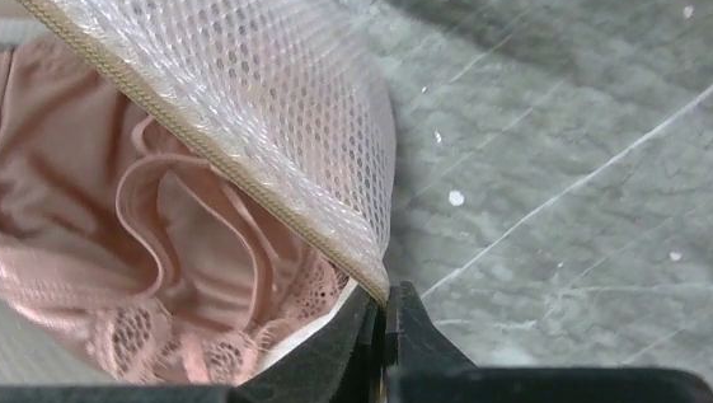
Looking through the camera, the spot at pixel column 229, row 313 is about 0.213 metres away.
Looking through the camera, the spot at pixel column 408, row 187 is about 0.260 metres away.
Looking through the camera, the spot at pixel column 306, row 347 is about 0.096 metres away.
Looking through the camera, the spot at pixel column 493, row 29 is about 0.257 metres away.
